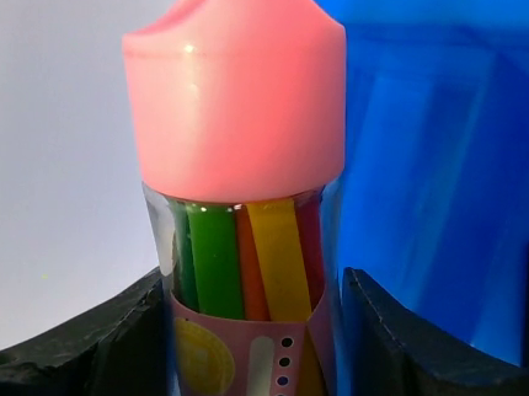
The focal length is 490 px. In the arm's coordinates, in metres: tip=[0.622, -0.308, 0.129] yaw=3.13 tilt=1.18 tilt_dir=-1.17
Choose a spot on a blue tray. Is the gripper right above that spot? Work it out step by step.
Blue tray: at (512, 108)
Spot straight below the gripper: (418, 281)
Offset right in the image: about 0.056 m
Offset up in the image: about 0.056 m
Image right, in the arm's axes = (cos(yaw), sin(yaw)) = (cos(3.13), sin(3.13)) = (-1.000, 0.012)
Image up, in the arm's axes = (-sin(yaw), cos(yaw)) = (-0.012, -1.000)
Move = offset right * image right + offset up * image up = 0.056 * (-1.000, 0.012) + 0.056 * (-0.012, -1.000) = (-0.057, -0.055) m
Target = tip + move = (0.622, -0.308) + (-0.057, -0.055) = (0.565, -0.363) m
Distance to move = sqrt((-0.057)^2 + (-0.055)^2) = 0.079 m
Lined up (within 0.02 m)? 0.079 >= 0.02, so no
